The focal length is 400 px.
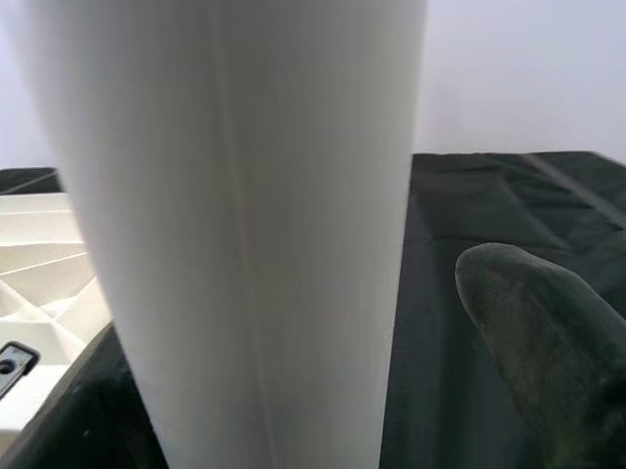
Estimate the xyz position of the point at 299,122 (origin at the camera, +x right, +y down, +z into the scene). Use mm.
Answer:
(-2, -13, 50)

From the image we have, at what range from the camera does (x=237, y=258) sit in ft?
0.180

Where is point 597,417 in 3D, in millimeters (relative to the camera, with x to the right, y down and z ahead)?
(42, 28, 58)

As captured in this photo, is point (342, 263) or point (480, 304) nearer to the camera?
point (342, 263)

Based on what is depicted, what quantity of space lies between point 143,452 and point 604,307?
8.1 cm

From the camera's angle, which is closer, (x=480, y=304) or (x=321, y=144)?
(x=321, y=144)

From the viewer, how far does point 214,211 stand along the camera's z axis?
0.169 ft

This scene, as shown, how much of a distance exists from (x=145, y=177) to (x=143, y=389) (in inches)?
1.42

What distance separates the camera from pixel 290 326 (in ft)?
0.204

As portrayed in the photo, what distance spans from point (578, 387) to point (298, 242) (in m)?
0.048

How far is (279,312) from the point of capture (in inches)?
2.38

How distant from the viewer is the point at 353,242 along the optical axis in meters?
0.062

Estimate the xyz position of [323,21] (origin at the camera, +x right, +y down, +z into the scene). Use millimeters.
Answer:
(1, -24, 46)

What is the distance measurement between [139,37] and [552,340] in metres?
0.074

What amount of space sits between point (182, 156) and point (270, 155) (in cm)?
1.1

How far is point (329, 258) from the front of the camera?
6.0cm

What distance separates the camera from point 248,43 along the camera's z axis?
0.044 metres

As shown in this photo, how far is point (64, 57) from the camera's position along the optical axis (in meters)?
0.045

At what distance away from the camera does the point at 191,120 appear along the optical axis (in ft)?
0.153

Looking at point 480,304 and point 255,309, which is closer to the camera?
point 255,309

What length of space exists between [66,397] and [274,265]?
1.51 inches
